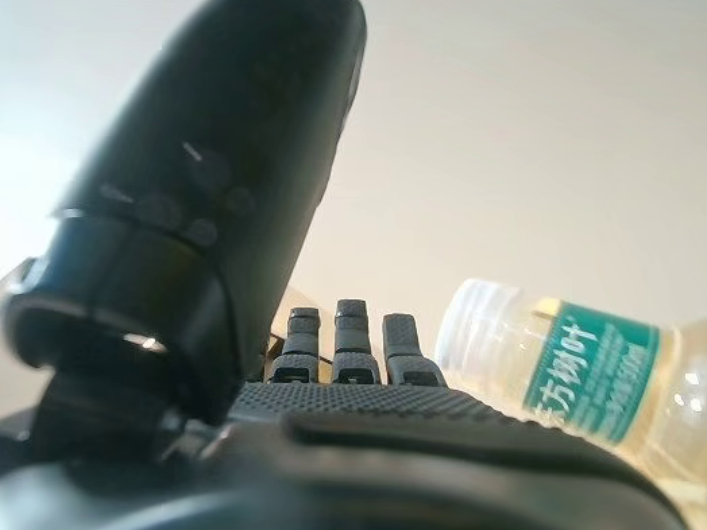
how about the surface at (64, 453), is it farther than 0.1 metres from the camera No
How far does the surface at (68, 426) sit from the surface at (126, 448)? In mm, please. 8 millimetres
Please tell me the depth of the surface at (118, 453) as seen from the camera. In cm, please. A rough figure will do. 5 centimetres
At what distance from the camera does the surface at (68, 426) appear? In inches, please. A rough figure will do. 2 inches
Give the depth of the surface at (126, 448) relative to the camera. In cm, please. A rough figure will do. 5 centimetres
